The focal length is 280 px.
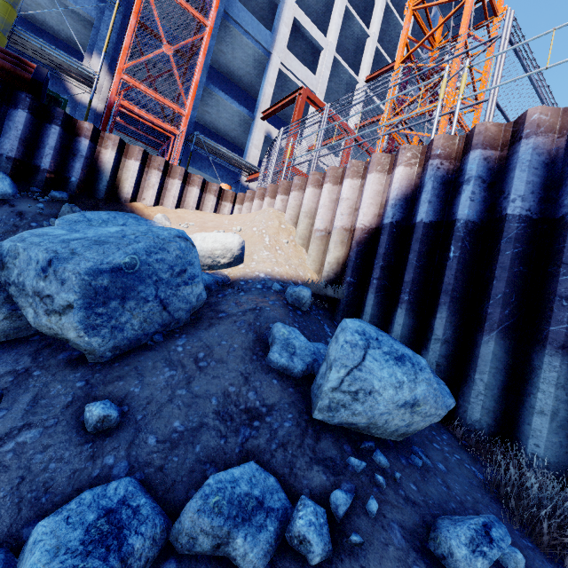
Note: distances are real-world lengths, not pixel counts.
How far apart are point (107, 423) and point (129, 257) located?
125cm

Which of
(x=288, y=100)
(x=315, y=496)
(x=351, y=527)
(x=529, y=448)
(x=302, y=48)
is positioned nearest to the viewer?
(x=351, y=527)

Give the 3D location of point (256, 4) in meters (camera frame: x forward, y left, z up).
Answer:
(18.48, 1.76, 18.17)

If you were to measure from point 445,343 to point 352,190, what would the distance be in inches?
116

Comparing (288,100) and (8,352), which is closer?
(8,352)

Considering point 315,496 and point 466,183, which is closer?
point 315,496

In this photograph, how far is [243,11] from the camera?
16.0m

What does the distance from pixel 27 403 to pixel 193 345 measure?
3.73ft

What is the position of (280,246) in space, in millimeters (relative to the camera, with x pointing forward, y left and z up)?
(5332, 75, 708)

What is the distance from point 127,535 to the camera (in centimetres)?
120

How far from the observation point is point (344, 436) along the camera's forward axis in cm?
198

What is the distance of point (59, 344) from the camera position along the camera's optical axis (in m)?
2.41

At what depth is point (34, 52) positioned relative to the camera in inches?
412

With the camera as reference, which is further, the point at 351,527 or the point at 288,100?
the point at 288,100

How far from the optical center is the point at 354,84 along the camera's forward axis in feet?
75.7

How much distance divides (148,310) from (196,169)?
14801 mm

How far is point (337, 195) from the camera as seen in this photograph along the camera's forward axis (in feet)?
17.4

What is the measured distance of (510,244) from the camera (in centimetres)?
300

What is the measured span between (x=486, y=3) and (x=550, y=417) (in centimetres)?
1527

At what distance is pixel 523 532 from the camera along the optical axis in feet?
6.02

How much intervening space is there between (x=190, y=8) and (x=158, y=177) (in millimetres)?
9804

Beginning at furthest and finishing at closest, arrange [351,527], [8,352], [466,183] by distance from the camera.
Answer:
[466,183]
[8,352]
[351,527]

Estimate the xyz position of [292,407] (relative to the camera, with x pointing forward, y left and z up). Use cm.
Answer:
(215, -6, -94)
